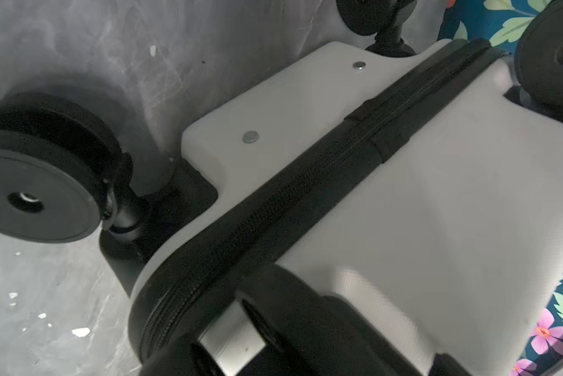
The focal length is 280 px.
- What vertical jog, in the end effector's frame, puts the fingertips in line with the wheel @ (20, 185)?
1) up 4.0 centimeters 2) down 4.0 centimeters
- 1)
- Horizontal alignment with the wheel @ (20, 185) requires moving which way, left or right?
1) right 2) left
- 2)
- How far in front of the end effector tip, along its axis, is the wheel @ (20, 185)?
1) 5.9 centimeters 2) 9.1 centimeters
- 1)
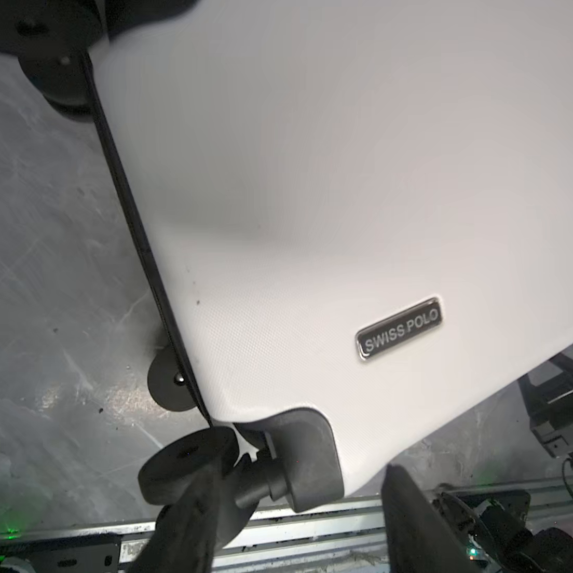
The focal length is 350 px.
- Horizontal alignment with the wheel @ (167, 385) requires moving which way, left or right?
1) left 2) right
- 1)
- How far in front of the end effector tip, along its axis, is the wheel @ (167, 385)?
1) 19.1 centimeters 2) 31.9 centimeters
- 1)
